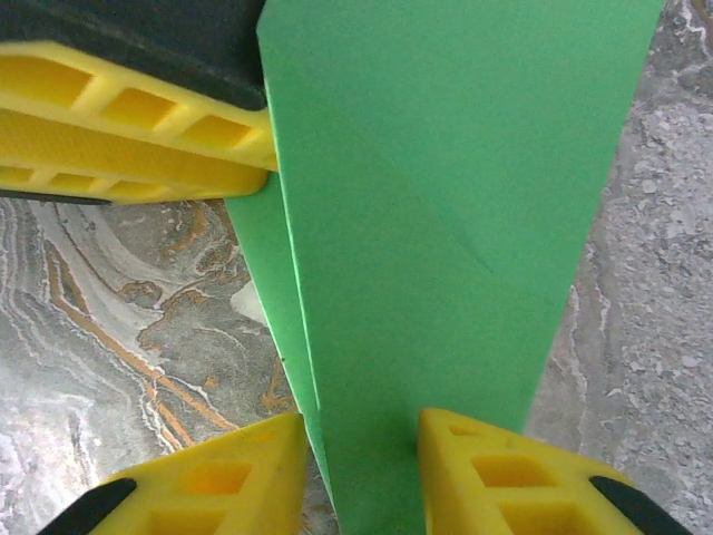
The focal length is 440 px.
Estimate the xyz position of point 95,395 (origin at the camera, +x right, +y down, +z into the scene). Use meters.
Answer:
(-0.062, 0.030, 0.102)

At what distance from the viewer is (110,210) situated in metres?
0.110

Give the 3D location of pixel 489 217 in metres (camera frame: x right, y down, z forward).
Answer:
(0.027, -0.010, 0.088)

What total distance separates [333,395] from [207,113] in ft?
0.180

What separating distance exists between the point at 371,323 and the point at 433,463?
0.088 feet

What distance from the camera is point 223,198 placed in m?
0.111

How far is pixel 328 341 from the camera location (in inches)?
3.21

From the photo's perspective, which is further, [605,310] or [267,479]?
[605,310]

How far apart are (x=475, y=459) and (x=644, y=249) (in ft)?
0.257

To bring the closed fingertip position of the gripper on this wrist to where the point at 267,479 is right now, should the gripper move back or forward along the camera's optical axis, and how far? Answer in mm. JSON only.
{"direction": "back", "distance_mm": 29}

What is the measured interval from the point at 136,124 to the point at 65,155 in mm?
20

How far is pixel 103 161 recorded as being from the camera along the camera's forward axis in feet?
0.258

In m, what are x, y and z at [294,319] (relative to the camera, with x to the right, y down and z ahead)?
(-0.015, 0.012, 0.105)

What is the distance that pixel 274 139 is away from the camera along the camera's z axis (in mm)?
69

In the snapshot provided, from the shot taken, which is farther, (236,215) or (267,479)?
(236,215)

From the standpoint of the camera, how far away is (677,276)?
0.111 m

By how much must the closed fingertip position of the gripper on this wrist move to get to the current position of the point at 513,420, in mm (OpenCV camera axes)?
(36, 1, 10)

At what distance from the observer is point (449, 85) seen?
0.079 meters

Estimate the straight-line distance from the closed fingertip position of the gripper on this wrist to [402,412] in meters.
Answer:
0.011

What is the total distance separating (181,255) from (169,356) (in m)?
0.025

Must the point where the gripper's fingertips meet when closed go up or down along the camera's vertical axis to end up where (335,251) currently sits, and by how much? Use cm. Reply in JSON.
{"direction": "up", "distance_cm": 3.8}

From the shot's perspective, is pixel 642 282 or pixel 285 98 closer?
pixel 285 98

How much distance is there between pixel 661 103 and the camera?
0.394 ft

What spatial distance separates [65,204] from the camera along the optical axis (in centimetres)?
11.0

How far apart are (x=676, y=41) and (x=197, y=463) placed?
0.530 feet
